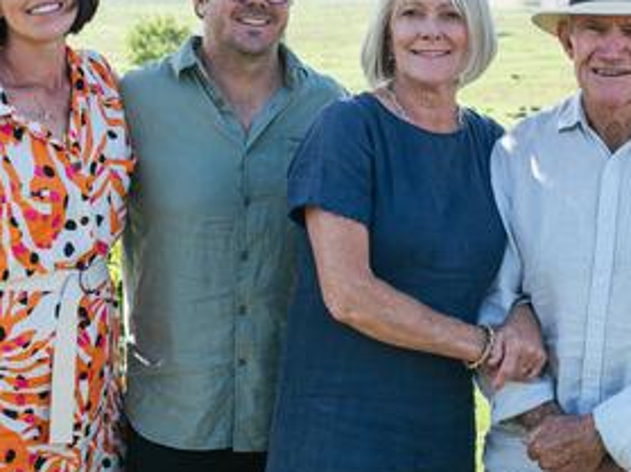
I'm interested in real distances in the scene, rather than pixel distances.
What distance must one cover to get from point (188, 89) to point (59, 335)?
2.42 ft

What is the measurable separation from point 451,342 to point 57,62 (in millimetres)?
1232

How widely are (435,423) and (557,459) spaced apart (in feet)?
1.00

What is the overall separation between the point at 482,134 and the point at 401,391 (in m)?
0.69

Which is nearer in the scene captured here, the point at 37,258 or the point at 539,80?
the point at 37,258

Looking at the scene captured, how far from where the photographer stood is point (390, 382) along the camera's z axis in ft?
11.7

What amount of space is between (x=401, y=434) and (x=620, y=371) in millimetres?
549

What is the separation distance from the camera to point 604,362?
11.7 feet

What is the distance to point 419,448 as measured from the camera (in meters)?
3.59

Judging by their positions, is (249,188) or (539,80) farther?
(539,80)

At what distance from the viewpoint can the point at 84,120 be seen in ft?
12.5

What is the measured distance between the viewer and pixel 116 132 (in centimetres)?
387

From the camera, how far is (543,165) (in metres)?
3.66

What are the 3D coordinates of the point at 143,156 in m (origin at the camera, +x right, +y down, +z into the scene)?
(-0.44, -0.21, 3.96)

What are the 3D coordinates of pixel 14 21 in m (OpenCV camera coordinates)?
(-0.72, -0.52, 3.72)

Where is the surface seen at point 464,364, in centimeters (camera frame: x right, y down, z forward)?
(36, 31, 363)

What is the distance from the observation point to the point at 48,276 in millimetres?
3731

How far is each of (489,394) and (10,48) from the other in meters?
1.46

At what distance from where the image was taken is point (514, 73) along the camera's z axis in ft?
258

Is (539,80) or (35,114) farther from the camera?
(539,80)

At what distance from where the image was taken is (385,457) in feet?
11.7
